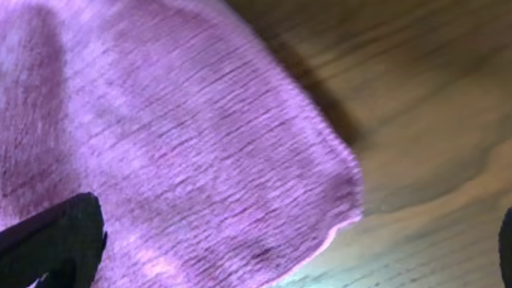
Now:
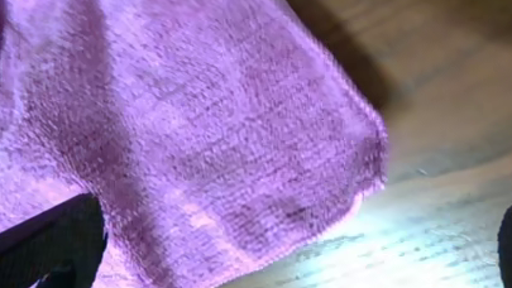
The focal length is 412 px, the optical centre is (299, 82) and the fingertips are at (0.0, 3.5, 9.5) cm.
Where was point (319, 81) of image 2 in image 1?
[290, 122]
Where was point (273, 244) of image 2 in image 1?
out of view
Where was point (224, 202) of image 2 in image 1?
[186, 246]
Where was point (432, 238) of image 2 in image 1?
[391, 272]
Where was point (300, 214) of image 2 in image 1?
[265, 255]
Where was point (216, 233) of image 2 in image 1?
[174, 280]
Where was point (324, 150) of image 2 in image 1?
[292, 188]
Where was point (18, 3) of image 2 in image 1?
out of view
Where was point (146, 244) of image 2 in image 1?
out of view
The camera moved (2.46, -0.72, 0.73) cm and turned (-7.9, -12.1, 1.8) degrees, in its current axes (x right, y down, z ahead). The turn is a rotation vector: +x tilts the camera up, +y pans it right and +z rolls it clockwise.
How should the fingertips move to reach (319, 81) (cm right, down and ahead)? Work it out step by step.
In image 1: (290, 122)
Lens distortion: small
Without the rotation = (290, 122) rotated by (7.9, 12.1, -1.8) degrees = (378, 64)
Disparity in x = 378 - 319 = 59 px
Pixels from centre = 378 - 299 = 79 px
Depth = (focal length * move right - pixels from centre * move ahead) / disparity = (412 * 2.46 - 79 * 0.73) / 59 = (1013.52 - 57.67) / 59 = 955.85 / 59 = 16.2 cm
Right of the camera = (x - centre x) * depth / focal length = (319 - 299) * 16.2 / 412 = 0.8 cm
Down from the camera = (y - centre y) * depth / focal length = (81 - 82) * 16.2 / 412 = 0.0 cm
Offset = (right, down, depth) - fingertips = (0.8, 0.0, 16.2) - (0.0, 3.5, 9.5) = (0.8, -3.5, 6.7) cm
Between the fingers? no
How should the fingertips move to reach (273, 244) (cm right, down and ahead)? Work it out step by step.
In image 1: out of view, so can't triangulate
Estimated depth: about 17.3 cm
Right of the camera = (x - centre x) * depth / focal length = (273 - 299) * 17.3 / 412 = -1.1 cm
Down from the camera = (y - centre y) * depth / focal length = (244 - 82) * 17.3 / 412 = 6.8 cm
Offset = (right, down, depth) - fingertips = (-1.1, 6.8, 17.3) - (0.0, 3.5, 9.5) = (-1.1, 3.3, 7.8) cm
Between the fingers? no
